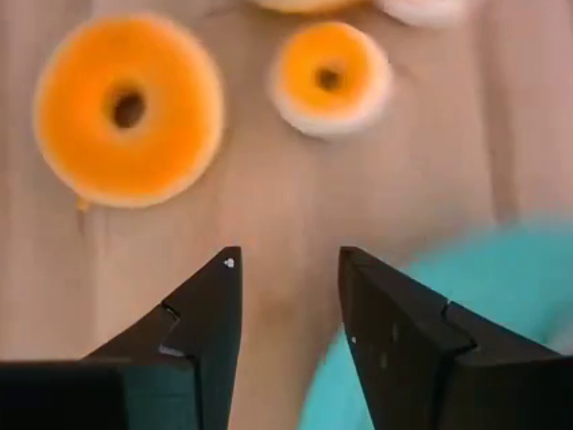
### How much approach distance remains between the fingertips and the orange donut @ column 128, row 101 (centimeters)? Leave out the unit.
8.8

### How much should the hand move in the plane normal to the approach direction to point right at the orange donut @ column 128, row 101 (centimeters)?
left: 6.4, then up: 2.9

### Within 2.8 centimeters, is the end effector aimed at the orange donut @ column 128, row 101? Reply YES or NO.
NO.

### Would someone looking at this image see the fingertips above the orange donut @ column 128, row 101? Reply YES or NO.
NO.

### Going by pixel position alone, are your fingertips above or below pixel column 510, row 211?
Below.

